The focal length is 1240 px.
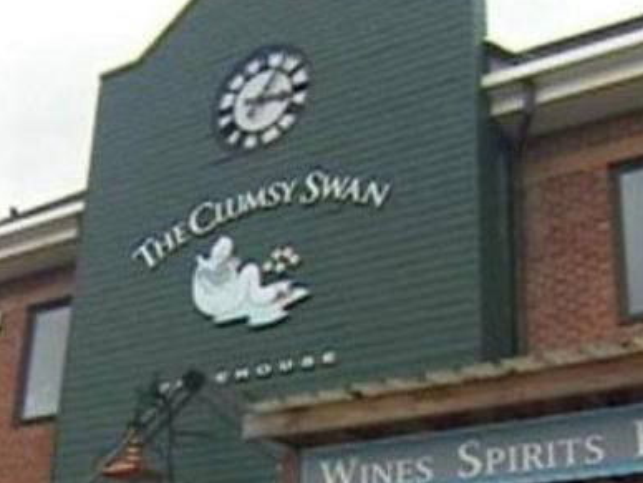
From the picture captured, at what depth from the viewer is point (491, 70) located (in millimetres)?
12518

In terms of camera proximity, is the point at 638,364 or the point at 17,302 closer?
the point at 638,364

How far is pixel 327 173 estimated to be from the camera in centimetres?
1292

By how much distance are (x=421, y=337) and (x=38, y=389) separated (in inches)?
241

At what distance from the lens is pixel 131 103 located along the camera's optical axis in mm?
15154

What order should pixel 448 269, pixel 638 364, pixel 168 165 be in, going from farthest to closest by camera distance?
pixel 168 165
pixel 448 269
pixel 638 364

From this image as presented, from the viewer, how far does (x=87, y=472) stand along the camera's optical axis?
43.9ft

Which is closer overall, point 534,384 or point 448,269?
point 534,384

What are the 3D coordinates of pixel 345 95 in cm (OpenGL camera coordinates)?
(25, 154, -1318)

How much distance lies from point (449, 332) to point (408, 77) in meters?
2.91

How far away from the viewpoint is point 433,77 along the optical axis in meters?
12.6

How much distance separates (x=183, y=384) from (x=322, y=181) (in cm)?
253

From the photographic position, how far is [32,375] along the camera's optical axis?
15756mm

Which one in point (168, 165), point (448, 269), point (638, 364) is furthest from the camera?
point (168, 165)

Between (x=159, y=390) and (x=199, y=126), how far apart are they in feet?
10.7

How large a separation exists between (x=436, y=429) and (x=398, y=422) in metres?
0.22

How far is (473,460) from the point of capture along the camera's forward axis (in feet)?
23.1

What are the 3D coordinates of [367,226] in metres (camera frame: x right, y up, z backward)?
(0.45, 0.15, -12.36)

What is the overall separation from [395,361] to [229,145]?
366 centimetres

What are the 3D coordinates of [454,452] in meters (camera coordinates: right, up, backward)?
(0.76, -1.21, -7.11)

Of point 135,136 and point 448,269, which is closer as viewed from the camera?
point 448,269

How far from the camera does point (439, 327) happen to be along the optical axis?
11425 millimetres

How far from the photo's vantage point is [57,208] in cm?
1608
